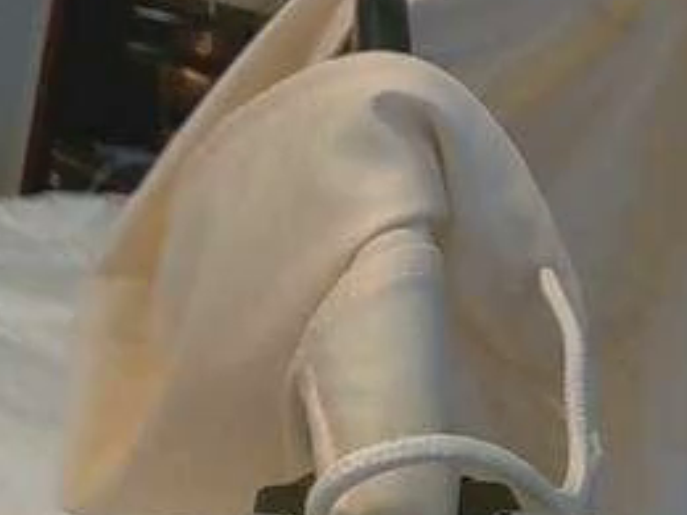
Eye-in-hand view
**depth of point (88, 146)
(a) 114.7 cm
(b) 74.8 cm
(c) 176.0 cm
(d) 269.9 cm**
d

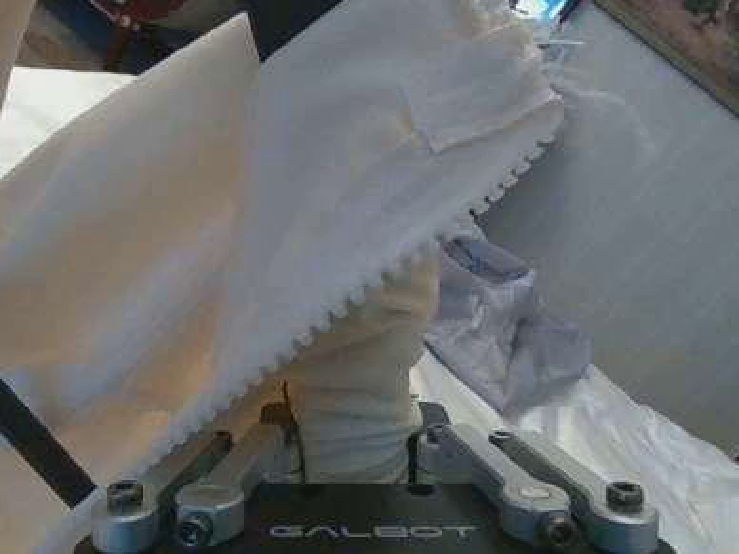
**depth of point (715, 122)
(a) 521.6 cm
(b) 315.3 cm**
b

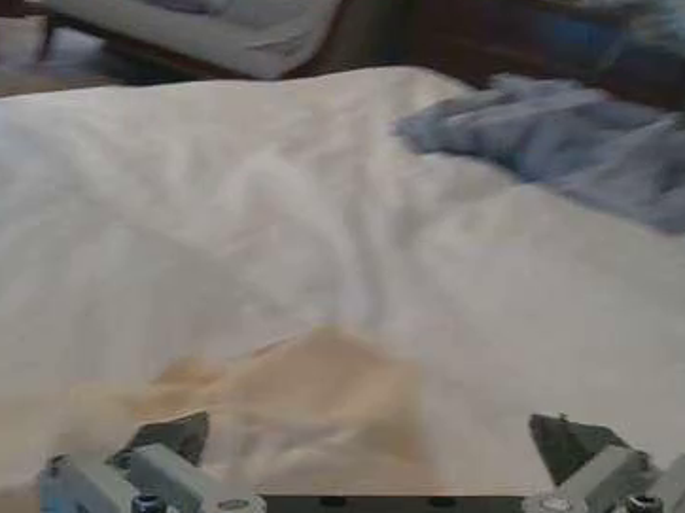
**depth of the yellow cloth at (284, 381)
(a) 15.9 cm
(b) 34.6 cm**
b

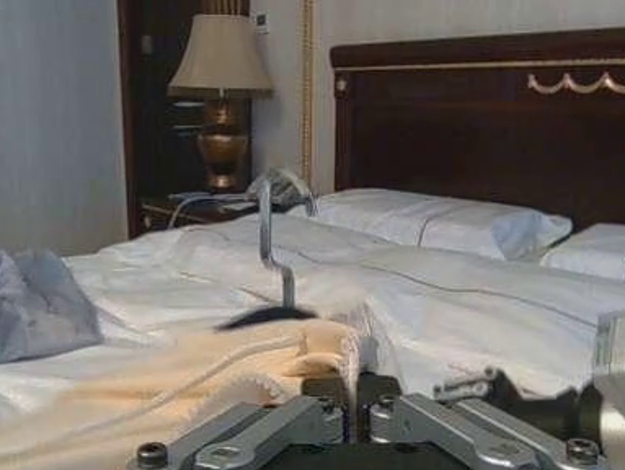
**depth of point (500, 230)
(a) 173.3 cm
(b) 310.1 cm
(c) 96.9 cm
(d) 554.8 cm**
a

